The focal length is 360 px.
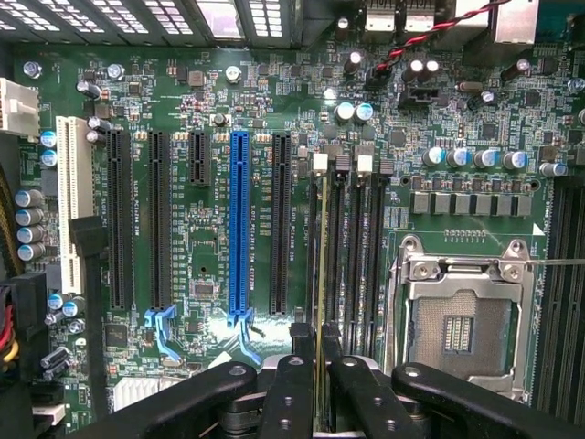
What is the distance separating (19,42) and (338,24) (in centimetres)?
15.9

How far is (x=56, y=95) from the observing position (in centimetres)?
18.2

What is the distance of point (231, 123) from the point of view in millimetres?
183

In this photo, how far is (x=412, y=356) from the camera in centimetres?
19.2

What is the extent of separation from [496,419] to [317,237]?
0.385 feet

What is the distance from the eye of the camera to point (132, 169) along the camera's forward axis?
0.608 ft

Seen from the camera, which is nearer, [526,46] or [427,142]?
[526,46]

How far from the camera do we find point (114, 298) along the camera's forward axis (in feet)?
0.605

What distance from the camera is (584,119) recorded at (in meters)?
0.181

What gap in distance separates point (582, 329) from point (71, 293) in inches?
10.55

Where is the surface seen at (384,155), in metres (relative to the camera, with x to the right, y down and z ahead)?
(0.048, -0.035, 0.184)

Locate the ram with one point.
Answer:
[321,261]

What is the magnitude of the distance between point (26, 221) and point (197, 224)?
3.38 inches

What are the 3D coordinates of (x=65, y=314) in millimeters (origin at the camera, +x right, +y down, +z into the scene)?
(-118, 47, 186)

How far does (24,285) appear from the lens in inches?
6.93

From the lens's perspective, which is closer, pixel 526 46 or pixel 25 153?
pixel 526 46

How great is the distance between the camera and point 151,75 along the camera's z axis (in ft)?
0.593

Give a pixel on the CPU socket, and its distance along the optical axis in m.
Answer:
(462, 320), 0.190 m

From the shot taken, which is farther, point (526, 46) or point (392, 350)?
point (392, 350)
